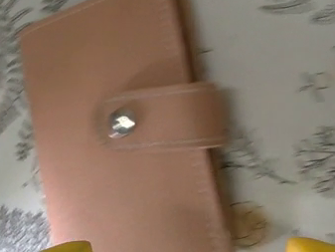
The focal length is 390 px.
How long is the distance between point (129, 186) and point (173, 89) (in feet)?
0.127

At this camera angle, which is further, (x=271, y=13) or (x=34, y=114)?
(x=34, y=114)

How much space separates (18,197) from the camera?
189 millimetres

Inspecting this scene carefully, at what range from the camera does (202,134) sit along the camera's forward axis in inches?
4.98

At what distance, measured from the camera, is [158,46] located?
0.447 ft

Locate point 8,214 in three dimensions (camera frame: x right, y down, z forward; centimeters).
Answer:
(-7.7, 4.3, 19.2)

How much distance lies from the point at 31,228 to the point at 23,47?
0.083 m

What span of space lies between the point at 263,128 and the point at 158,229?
51mm

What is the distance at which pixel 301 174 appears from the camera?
5.15 inches

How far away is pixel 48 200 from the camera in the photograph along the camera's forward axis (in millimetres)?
159

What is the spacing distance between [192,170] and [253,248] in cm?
3.7

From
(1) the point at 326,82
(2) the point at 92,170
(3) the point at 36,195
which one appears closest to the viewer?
(1) the point at 326,82

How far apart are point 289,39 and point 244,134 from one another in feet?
0.121

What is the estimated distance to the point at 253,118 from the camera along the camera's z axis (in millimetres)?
138

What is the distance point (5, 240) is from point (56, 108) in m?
0.081

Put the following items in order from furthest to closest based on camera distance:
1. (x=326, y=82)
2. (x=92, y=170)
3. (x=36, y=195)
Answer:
1. (x=36, y=195)
2. (x=92, y=170)
3. (x=326, y=82)

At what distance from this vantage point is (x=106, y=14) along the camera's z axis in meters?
0.146

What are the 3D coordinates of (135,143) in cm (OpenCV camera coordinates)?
(-1.1, 0.6, 13.3)

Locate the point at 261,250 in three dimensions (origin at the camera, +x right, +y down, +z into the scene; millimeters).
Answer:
(33, 44, 138)

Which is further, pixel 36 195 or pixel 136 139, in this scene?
pixel 36 195

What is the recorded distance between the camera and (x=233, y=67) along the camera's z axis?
0.462 ft

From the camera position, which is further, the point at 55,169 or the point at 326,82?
the point at 55,169

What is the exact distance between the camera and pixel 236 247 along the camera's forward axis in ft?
0.464
